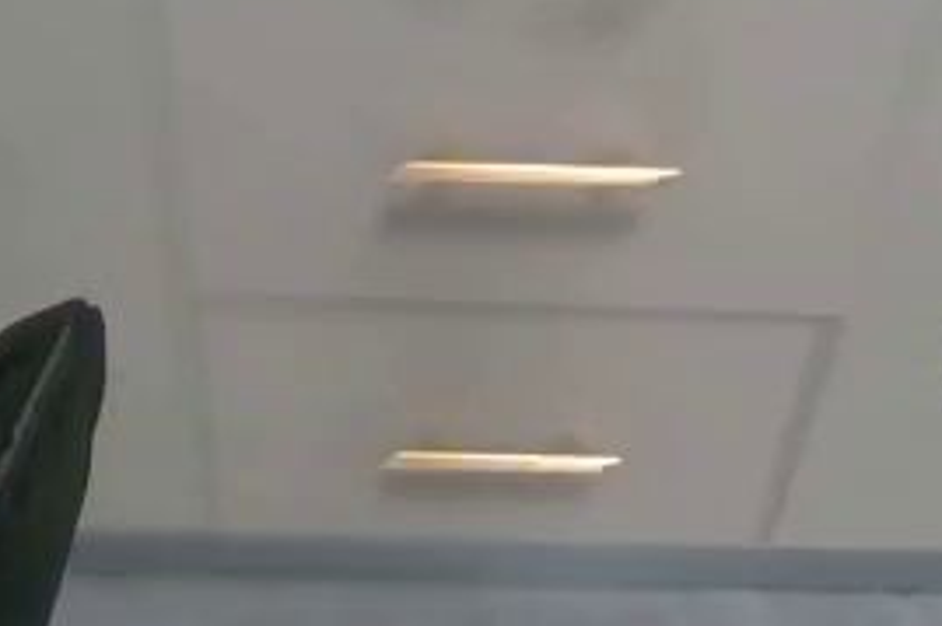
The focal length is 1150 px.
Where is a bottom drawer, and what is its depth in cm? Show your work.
Position in the image: (348, 382)
Endpoints: (216, 415), (779, 431)
Size in pixels = √((779 - 216)² + (431 - 415)²) = 563 px
True size ≈ 39.2 cm
Distance = focal length · true size / size in pixels = 1150 · 39.2 / 563 = 80.1 cm
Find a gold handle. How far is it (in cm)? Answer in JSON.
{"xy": [411, 459], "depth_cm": 80.5}
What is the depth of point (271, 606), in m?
0.865
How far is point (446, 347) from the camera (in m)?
0.744
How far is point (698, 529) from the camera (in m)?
0.880
